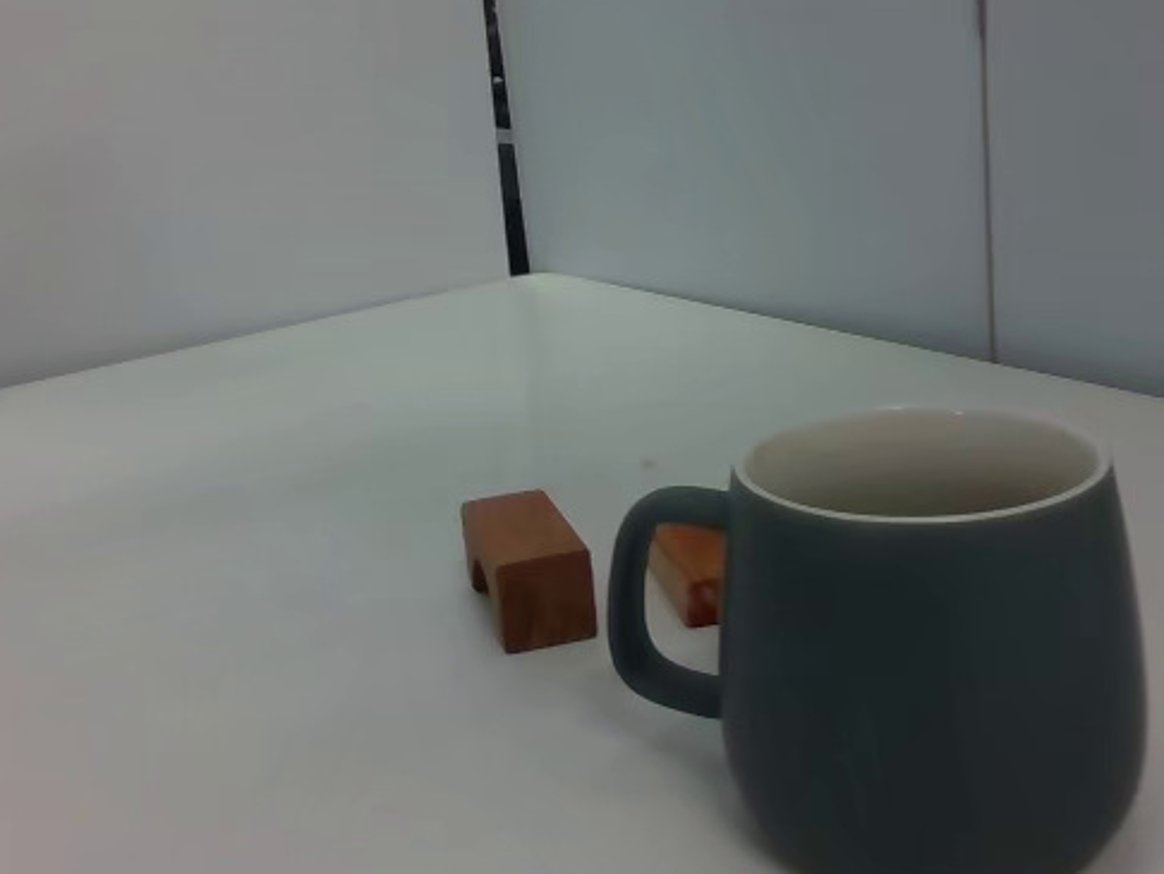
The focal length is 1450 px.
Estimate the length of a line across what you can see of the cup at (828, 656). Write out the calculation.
Physical span ≈ 12.4 cm
Endpoints: (614, 656), (1141, 656)
Span in pixels = 1141 − 614 = 527 px
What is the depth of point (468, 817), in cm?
35.9
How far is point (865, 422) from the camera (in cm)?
35.6
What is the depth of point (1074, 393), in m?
0.651
